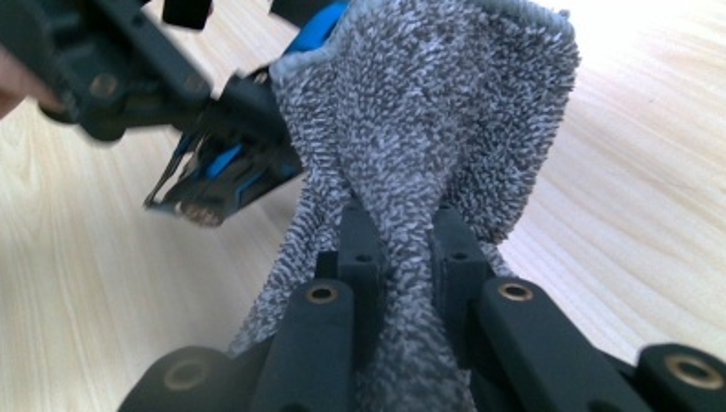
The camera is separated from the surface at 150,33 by 0.114 m.
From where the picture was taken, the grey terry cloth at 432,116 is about 0.093 m away.
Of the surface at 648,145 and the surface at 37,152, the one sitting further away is the surface at 37,152.
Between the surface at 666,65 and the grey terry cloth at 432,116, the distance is 0.246 m.
